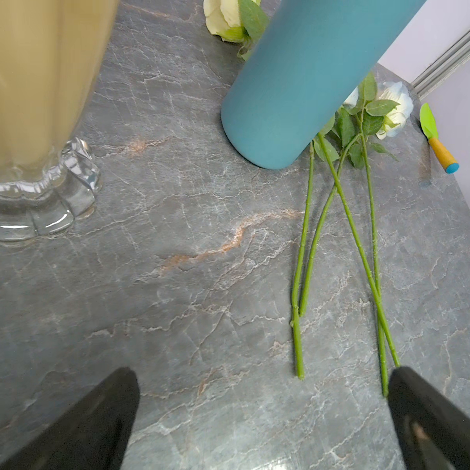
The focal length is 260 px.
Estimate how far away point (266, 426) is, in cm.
20.0
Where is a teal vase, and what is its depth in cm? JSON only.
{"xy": [324, 41], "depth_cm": 19.0}
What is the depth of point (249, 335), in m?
0.219
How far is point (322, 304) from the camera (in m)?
0.270
